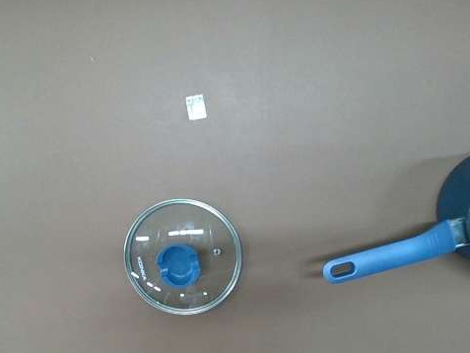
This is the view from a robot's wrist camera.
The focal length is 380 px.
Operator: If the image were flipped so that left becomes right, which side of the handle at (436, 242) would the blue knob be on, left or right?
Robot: Right
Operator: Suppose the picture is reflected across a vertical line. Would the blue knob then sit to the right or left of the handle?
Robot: Right
